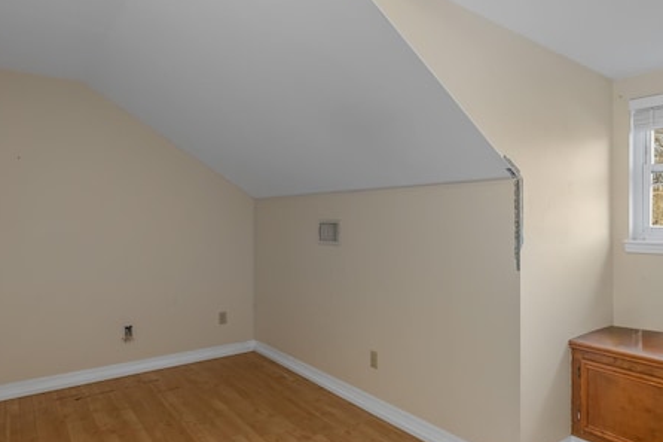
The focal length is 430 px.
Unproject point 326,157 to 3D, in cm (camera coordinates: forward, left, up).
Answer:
(288, 3, 42)

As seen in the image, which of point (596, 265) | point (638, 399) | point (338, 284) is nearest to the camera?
point (638, 399)

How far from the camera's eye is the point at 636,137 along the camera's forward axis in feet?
8.53

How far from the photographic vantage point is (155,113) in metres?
3.51

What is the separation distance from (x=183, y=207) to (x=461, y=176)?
266 centimetres

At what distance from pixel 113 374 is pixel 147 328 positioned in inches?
17.2

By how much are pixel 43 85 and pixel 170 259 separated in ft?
5.47

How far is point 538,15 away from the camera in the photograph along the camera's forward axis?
6.40 feet

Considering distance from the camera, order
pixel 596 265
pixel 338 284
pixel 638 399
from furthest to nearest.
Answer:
pixel 338 284, pixel 596 265, pixel 638 399

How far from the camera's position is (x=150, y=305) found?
151 inches

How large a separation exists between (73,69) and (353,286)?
2.61 metres

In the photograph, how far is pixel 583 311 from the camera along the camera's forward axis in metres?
2.45

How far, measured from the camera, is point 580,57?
2.38 m

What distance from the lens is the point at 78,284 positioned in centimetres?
352

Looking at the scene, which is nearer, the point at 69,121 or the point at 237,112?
the point at 237,112

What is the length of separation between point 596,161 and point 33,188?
394 centimetres

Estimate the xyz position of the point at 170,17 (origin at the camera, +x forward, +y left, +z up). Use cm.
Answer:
(228, 83, 105)

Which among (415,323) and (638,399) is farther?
(415,323)

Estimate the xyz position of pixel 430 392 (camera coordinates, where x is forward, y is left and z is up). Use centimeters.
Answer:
(253, -59, -101)

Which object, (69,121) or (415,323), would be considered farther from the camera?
(69,121)

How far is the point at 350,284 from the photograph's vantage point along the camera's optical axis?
3.17m

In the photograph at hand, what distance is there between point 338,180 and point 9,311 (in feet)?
8.61

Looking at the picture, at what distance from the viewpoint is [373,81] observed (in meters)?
2.03
